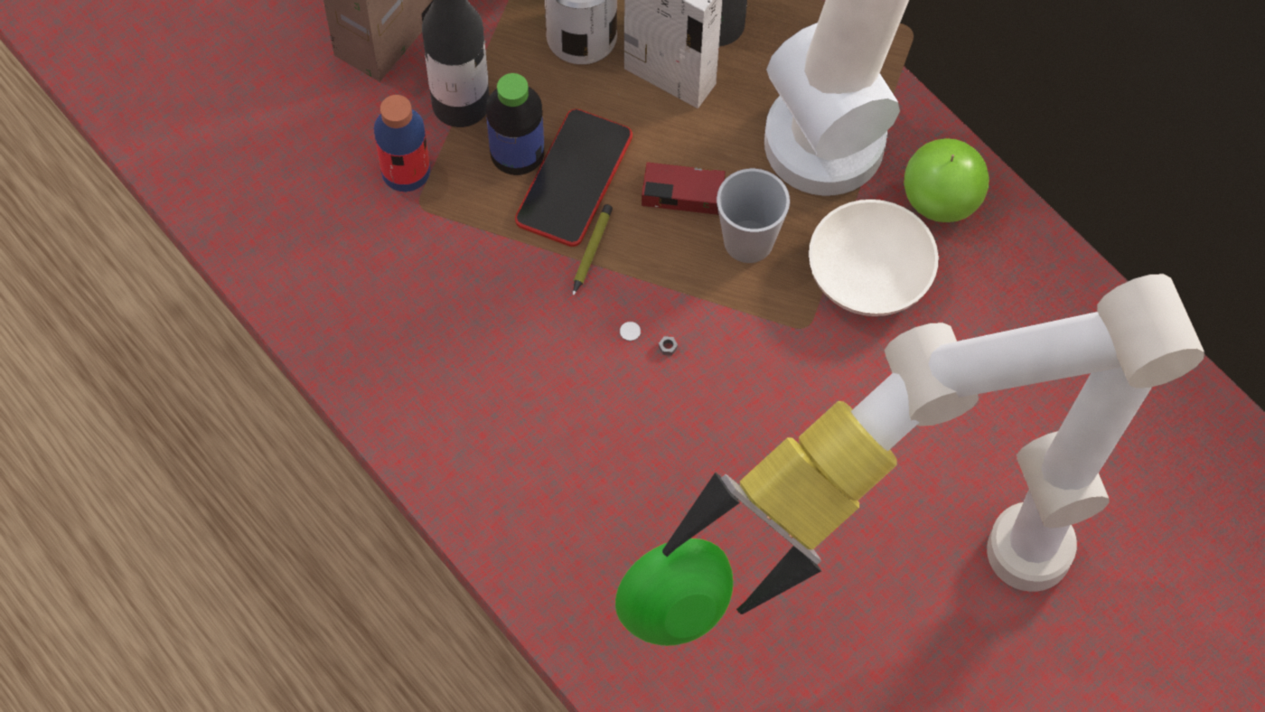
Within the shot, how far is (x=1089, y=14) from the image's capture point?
2.623 m

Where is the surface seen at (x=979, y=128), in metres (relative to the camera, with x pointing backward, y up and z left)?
(-3.000, 0.299, -0.456)

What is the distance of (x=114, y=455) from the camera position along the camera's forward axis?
3.198 metres

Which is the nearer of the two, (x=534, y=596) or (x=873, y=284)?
(x=534, y=596)

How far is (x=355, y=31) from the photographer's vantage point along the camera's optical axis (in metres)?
2.301

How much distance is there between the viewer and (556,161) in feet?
7.597

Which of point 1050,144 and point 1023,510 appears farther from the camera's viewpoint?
point 1050,144

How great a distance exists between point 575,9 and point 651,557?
632 mm

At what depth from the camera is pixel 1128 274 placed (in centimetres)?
291.3

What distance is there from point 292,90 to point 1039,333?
915 millimetres

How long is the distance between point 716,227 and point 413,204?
306 millimetres

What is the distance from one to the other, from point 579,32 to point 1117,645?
80.8 centimetres

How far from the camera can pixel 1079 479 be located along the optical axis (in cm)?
192.6

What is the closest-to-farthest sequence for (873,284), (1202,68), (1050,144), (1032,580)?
(1032,580)
(873,284)
(1202,68)
(1050,144)

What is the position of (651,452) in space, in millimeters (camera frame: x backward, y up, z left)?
(-2185, -92, -19)

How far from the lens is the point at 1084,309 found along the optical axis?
2.256 meters

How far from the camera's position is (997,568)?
6.949ft

